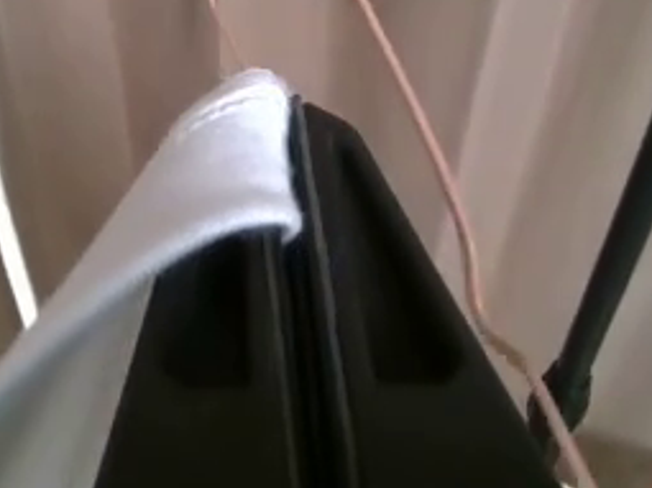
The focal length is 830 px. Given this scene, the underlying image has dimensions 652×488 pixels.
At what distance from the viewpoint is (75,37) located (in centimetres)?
62.0

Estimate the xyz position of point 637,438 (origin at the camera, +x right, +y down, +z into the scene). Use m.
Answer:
(0.424, 0.263, 1.243)

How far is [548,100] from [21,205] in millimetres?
487

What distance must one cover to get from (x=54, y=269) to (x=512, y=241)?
0.490 meters

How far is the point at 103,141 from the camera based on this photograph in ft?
2.311

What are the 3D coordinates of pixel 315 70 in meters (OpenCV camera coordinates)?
(-0.008, -0.145, 0.694)

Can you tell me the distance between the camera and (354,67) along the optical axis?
0.704 metres

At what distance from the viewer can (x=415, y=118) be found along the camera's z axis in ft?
2.348

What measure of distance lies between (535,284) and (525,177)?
0.513 ft

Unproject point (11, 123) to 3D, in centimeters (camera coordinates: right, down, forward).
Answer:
(-25.5, -9.7, 65.2)

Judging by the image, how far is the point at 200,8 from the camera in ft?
1.984

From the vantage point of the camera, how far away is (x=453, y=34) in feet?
2.171

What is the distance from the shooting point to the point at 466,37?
660mm

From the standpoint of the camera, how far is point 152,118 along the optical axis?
0.693m

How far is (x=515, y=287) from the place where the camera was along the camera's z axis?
0.994 m

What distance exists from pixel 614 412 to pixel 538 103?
0.570 m
